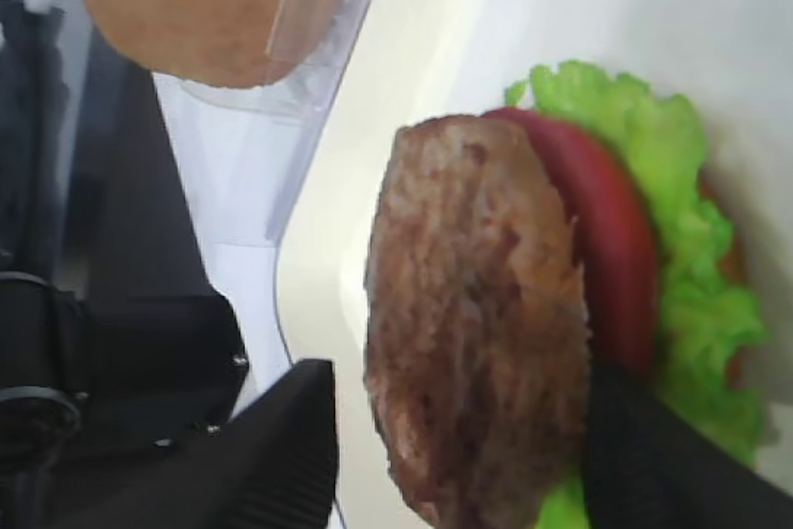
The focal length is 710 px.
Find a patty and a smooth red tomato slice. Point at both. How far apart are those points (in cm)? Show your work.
Patty: at (474, 407), depth ≈ 12.7 cm
Smooth red tomato slice: at (612, 252), depth ≈ 13.1 cm
Gap across the image ≈ 3.8 cm
Depth gap = 13.1 − 12.7 = 0.4 cm
Straight-line distance = √(gap across the image² + depth gap²) = √(3.8² + 0.4²) = 3.8 cm
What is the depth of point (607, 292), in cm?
13.1
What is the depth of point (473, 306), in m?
0.13
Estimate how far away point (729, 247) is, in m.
0.12
